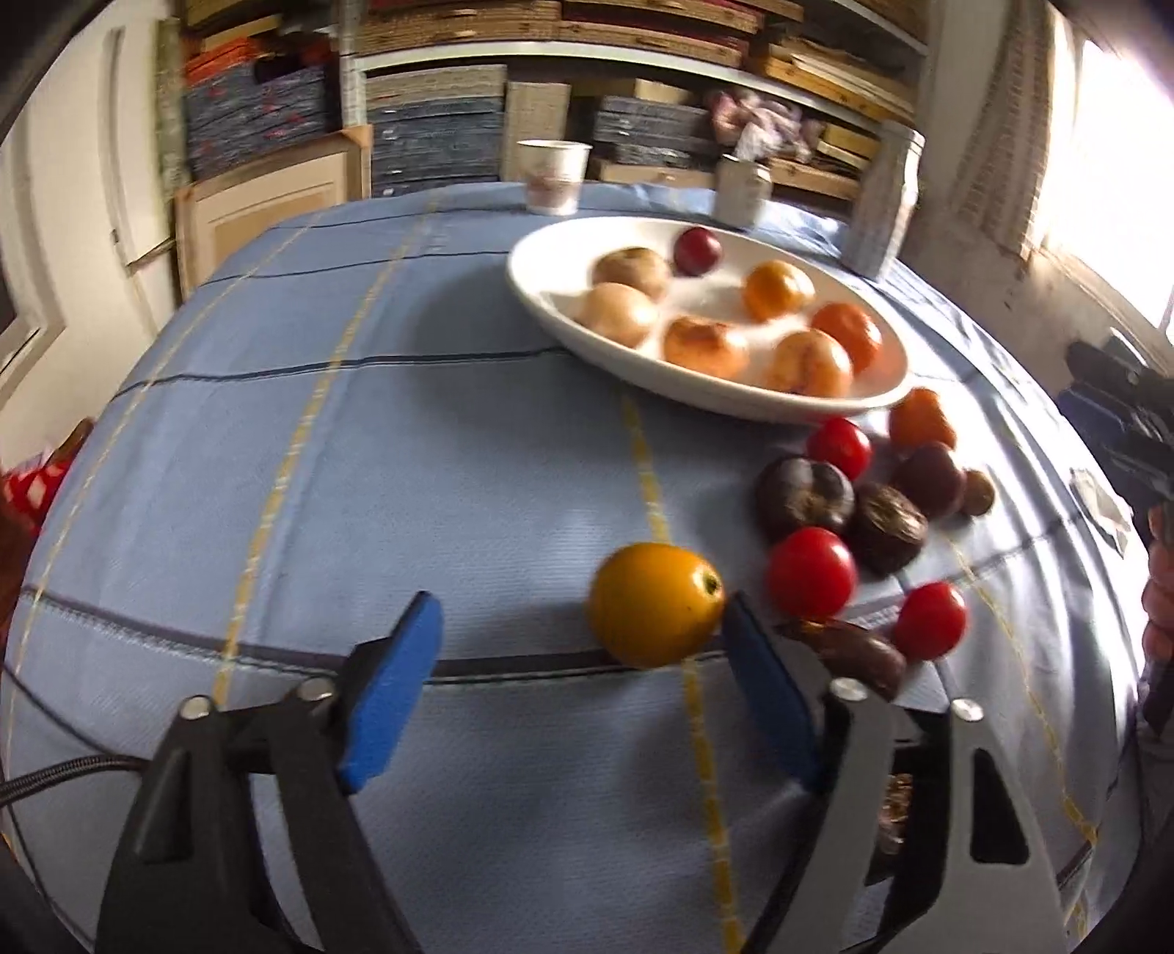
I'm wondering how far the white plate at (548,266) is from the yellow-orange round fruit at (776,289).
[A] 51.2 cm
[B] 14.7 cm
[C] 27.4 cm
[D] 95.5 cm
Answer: B
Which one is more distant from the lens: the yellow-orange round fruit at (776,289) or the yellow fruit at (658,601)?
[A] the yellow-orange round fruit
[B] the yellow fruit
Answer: A
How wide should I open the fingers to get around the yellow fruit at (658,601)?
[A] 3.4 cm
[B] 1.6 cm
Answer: A
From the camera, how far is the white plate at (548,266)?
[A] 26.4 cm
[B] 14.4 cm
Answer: A
